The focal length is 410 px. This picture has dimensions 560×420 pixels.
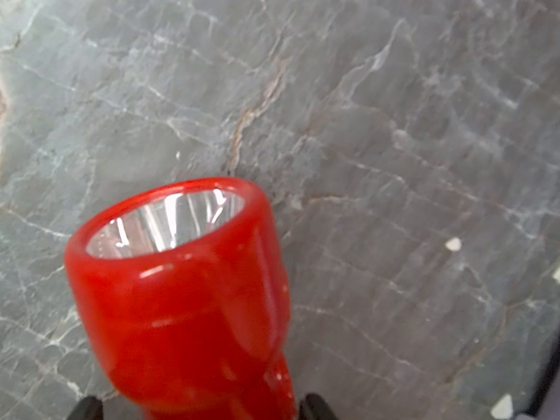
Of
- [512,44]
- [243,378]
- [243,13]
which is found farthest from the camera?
[512,44]

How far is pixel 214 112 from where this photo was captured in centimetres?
11.0

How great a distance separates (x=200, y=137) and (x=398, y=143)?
0.060 m

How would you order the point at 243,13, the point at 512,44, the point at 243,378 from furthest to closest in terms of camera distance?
the point at 512,44 → the point at 243,13 → the point at 243,378

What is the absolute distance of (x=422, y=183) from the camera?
0.451ft

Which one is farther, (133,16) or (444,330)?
(444,330)

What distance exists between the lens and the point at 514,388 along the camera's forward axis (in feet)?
0.552

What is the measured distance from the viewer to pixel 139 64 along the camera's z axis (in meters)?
0.101

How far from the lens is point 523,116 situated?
0.145 metres

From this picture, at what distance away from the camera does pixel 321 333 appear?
137mm

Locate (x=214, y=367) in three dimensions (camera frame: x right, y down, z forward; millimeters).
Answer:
(-13, 28, 80)

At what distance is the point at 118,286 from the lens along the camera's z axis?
74 millimetres

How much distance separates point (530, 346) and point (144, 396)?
0.141 metres

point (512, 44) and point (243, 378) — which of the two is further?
point (512, 44)

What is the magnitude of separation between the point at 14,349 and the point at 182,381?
60mm

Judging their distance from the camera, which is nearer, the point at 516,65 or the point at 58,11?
the point at 58,11

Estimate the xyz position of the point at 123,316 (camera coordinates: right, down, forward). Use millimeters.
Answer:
(-30, 19, 75)

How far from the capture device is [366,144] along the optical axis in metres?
0.128

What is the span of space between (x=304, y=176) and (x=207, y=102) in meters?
0.035

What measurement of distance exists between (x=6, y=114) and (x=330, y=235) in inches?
3.77

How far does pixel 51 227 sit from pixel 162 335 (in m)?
0.049

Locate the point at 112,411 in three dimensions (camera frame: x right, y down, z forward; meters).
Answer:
(-0.050, 0.056, 0.118)

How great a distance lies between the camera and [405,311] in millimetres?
145
